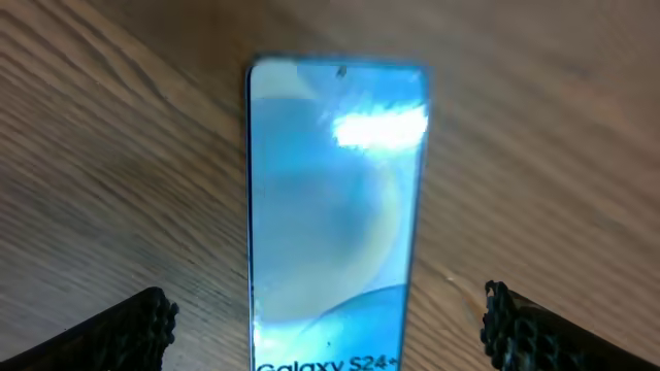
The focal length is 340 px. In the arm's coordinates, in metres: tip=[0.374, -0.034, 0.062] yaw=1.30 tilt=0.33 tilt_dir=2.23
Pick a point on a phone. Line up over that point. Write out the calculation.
Phone: pixel (335, 196)
Going straight down, the gripper lands at: (304, 239)
Error right in the image ~ 0.014 m
Error up in the image ~ 0.020 m
Image right, in the arm's axes = (cos(yaw), sin(yaw)) = (cos(1.30), sin(1.30)) = (0.267, 0.964)
Image up, in the arm's axes = (-sin(yaw), cos(yaw)) = (-0.964, 0.267)
Move = error right * image right + error up * image up = 0.014 * (0.267, 0.964) + 0.020 * (-0.964, 0.267) = (-0.016, 0.019) m
New position = tip + move = (0.374, -0.034) + (-0.016, 0.019) = (0.358, -0.015) m
Length of the move = sqrt((-0.016)**2 + 0.019**2) = 0.025 m
Already lined up (within 0.02 m)? 0.025 >= 0.02, so no
